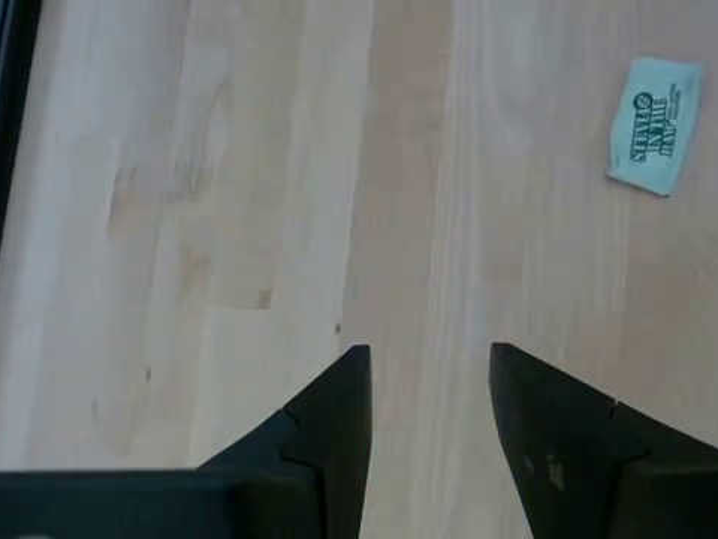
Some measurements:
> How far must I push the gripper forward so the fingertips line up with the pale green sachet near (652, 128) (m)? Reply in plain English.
Along where the gripper points, the separation between its tips and the pale green sachet near (652, 128) is 0.134 m.
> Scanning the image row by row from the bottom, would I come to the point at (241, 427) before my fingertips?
Yes.
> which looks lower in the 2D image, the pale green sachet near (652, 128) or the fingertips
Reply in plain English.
In the 2D image, the fingertips appear lower than the pale green sachet near (652, 128).
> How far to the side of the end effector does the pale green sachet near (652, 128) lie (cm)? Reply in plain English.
The horizontal offset in the image from the tool tip to the pale green sachet near (652, 128) is 11.3 cm right.
